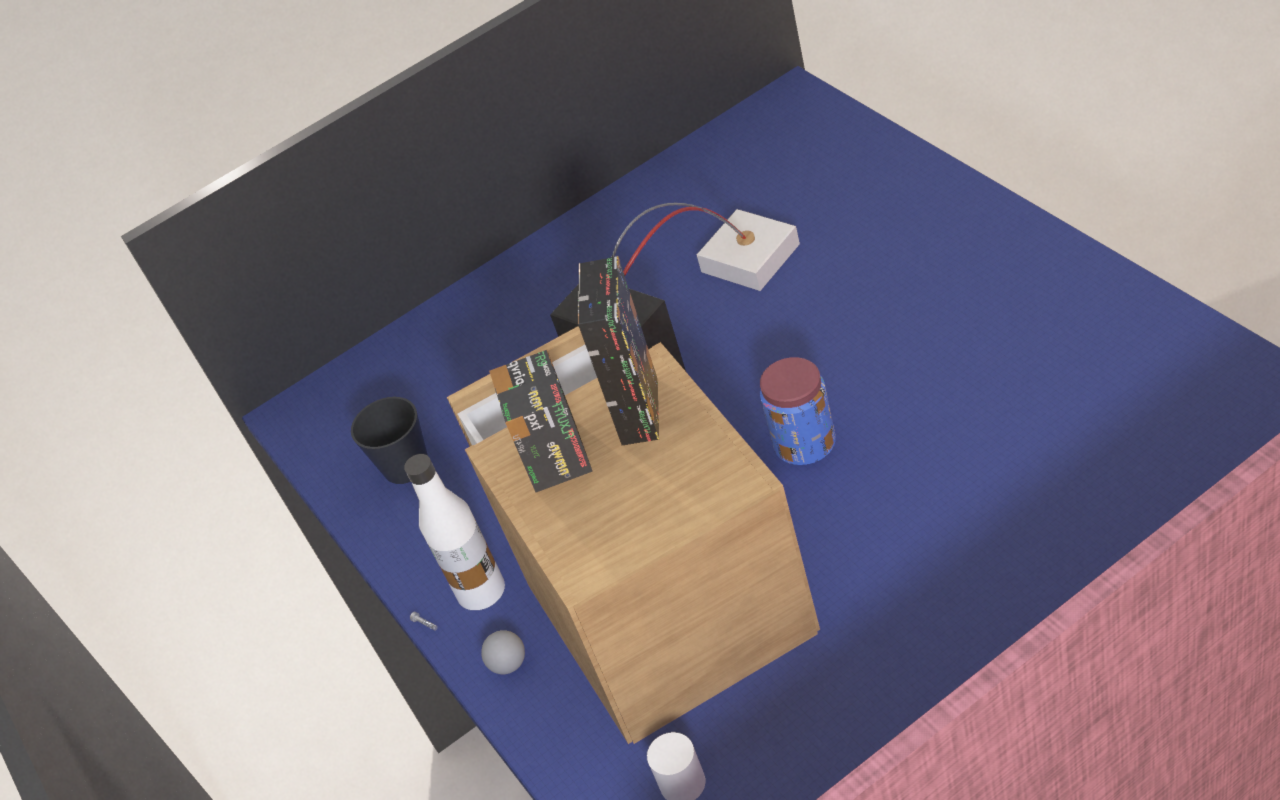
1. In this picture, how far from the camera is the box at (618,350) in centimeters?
around 156 cm
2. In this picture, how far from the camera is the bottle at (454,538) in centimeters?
around 179 cm
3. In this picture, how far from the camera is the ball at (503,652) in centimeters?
around 177 cm
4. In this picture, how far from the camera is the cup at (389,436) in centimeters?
around 207 cm
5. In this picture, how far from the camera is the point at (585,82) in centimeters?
around 225 cm
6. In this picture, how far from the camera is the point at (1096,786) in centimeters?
around 156 cm
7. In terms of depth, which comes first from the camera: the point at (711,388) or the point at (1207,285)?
the point at (711,388)
